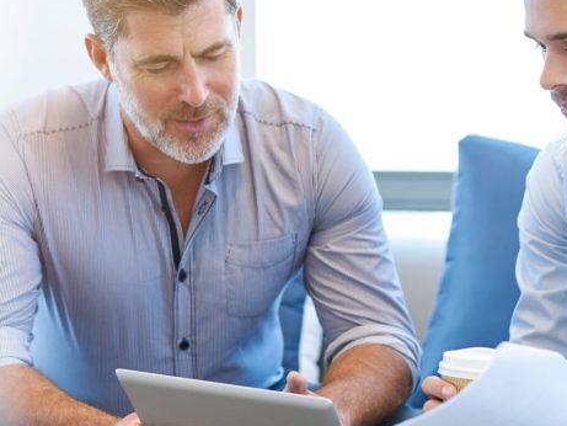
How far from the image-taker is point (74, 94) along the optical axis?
187 centimetres

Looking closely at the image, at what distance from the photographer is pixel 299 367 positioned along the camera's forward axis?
221 cm

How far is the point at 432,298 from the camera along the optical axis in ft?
7.38

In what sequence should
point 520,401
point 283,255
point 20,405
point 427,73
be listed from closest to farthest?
point 520,401 < point 20,405 < point 283,255 < point 427,73

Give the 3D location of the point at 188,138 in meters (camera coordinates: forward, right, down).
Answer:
(1.69, -0.14, -0.11)

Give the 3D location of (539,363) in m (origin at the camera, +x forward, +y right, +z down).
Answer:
(1.05, 0.23, 0.13)

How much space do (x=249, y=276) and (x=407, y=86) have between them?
4.54ft

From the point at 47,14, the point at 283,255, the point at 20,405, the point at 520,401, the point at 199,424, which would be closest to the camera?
the point at 520,401

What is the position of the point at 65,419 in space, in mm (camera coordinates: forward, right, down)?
(1498, -285, 271)

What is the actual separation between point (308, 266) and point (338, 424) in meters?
0.71

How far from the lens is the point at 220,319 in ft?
5.92

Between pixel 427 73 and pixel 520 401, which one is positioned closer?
pixel 520 401

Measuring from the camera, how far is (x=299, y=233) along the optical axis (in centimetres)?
183

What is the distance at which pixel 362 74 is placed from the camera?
3104 millimetres

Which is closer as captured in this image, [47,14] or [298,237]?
[298,237]

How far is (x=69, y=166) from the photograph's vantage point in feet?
5.78

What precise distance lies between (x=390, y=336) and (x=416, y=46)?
1411 millimetres

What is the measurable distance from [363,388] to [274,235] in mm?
293

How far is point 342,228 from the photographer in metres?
1.84

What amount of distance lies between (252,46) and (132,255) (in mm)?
1455

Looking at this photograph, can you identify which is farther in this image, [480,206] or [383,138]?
[383,138]

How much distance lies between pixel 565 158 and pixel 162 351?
0.67 metres

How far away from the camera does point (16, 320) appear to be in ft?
5.44
